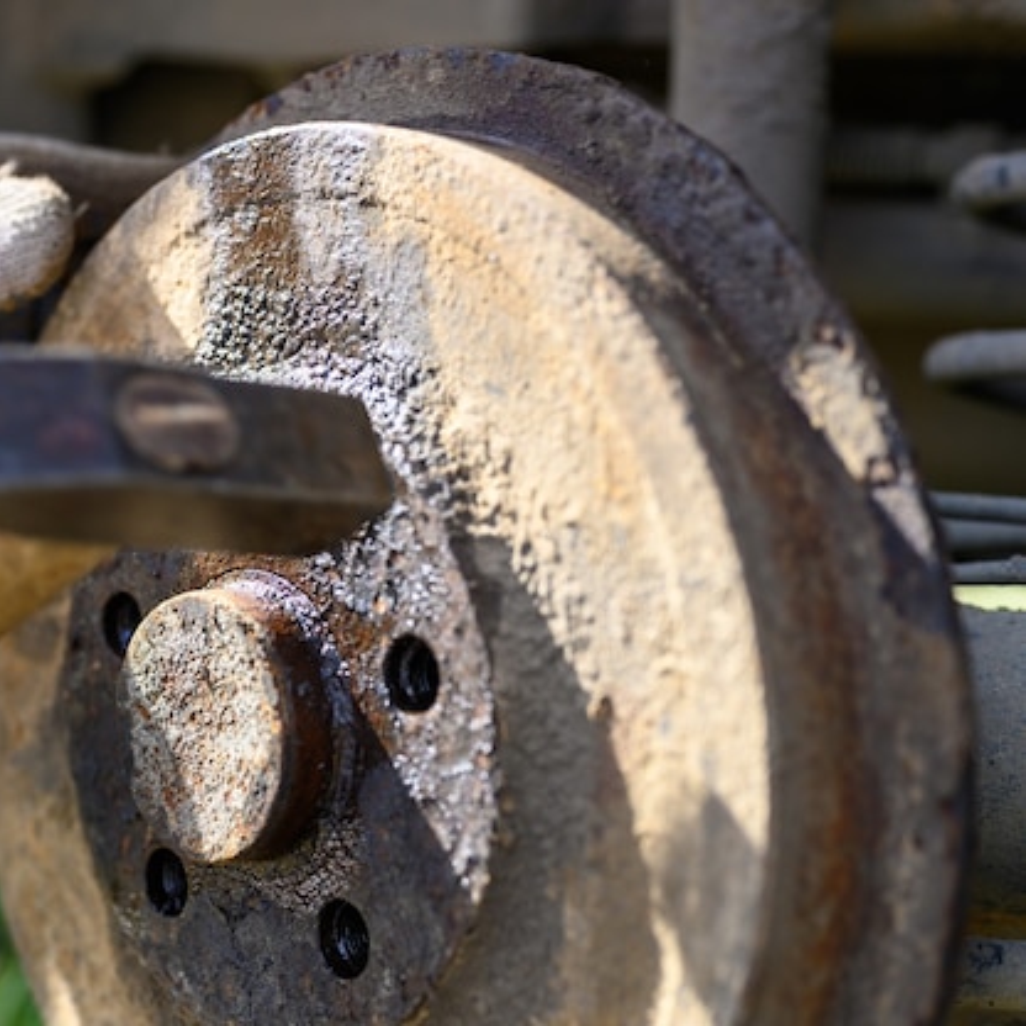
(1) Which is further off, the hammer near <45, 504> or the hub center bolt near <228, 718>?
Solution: the hub center bolt
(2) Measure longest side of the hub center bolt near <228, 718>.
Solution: approx. 6.5 cm
